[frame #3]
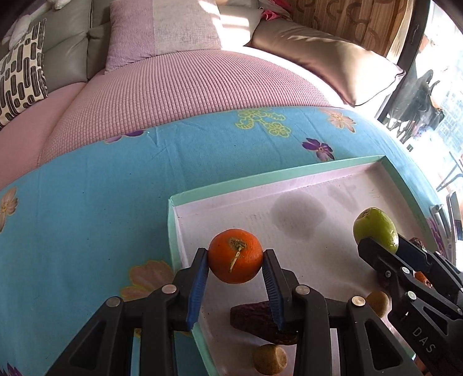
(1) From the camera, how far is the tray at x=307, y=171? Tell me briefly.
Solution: About 17.8cm.
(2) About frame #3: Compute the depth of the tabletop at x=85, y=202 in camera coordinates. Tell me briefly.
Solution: I'd say 15.9cm.
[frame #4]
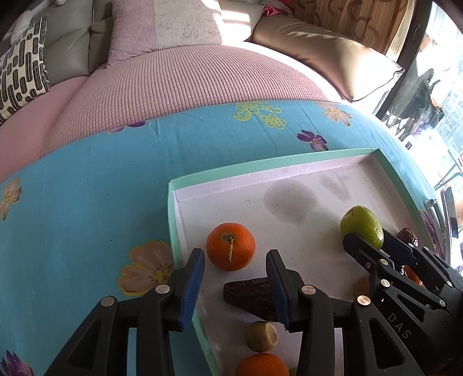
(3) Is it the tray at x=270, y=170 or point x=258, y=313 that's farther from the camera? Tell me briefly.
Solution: It would be the tray at x=270, y=170.
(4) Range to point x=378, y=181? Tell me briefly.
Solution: Roughly 22.3cm.
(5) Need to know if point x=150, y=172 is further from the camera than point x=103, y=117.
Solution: no
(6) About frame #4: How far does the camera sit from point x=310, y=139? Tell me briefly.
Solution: Roughly 25.0cm from the viewpoint.
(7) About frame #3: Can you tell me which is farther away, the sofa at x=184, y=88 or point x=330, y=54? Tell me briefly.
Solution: Point x=330, y=54, I'd say.
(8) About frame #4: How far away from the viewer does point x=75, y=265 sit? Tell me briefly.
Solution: It's roughly 12.4cm from the lens.
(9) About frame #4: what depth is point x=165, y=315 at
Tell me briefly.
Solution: About 6.2cm.
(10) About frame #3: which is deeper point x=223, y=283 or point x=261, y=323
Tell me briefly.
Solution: It would be point x=223, y=283.
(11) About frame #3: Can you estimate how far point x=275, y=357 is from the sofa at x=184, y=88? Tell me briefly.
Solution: Just about 38.4cm.
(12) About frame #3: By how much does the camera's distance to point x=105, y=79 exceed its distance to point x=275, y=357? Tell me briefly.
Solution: Estimated 28.7cm.
